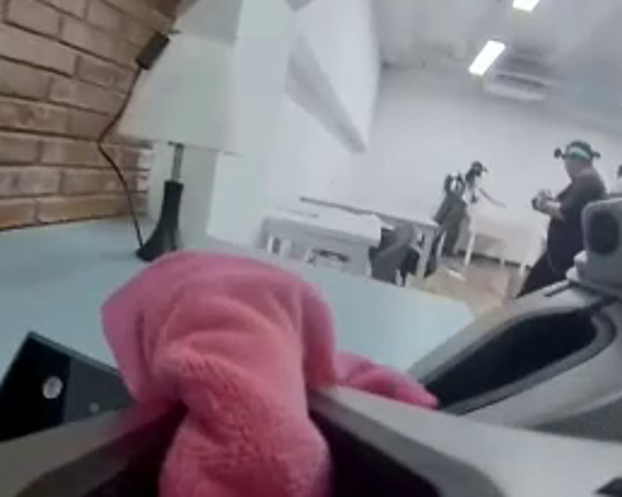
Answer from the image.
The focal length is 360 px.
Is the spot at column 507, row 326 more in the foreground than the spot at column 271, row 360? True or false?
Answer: False
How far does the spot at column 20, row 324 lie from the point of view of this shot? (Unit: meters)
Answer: 0.266
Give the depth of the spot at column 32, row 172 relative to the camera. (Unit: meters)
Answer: 0.504
